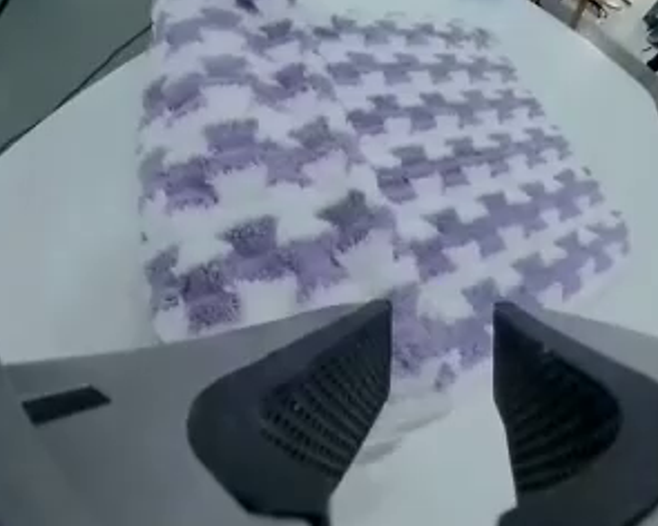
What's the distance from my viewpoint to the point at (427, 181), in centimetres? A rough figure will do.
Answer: 24 centimetres
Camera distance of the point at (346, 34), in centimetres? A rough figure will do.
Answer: 29 centimetres
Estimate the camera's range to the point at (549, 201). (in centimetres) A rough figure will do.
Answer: 25 centimetres
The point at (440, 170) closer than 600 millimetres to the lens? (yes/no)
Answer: yes
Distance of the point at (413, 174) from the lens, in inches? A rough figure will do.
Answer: 10 inches
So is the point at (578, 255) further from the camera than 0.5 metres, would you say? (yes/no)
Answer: no
